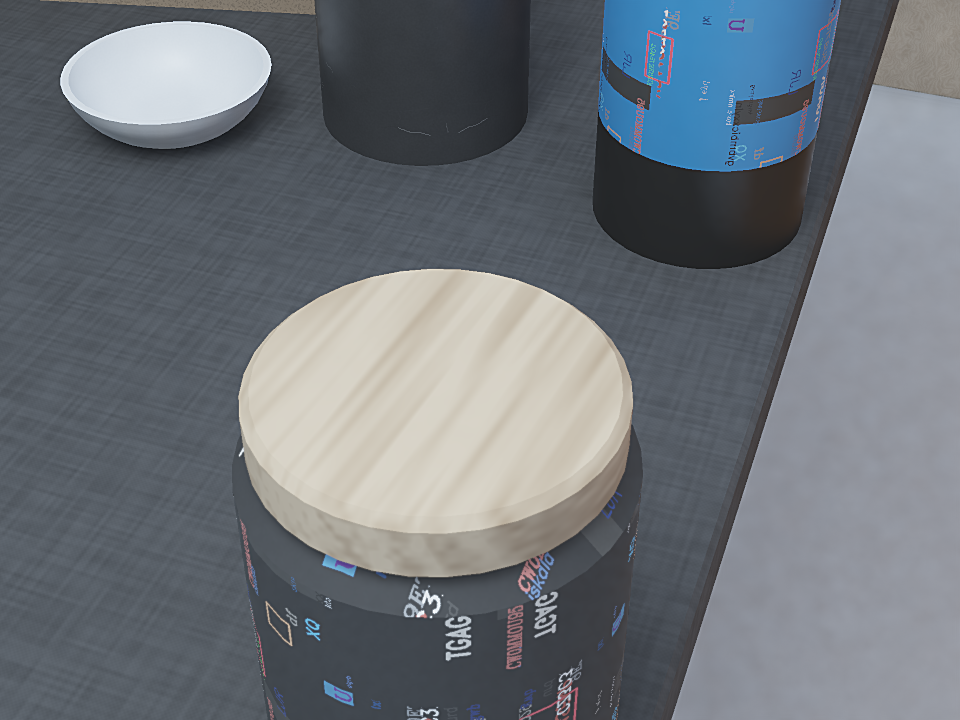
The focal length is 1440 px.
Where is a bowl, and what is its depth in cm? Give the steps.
Pixel: (167, 82)
Opposite edges: (61, 85), (266, 85)
Size in the image = 266 - 61 = 205 px
Actual size ≈ 7.8 cm
Distance = focal length · actual size / size in the image = 1440 · 7.8 / 205 = 54.8 cm
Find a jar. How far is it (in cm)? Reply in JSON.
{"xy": [438, 504], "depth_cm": 24.5}
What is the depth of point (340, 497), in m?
0.246
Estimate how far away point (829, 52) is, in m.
0.468
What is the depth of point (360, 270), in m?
0.498
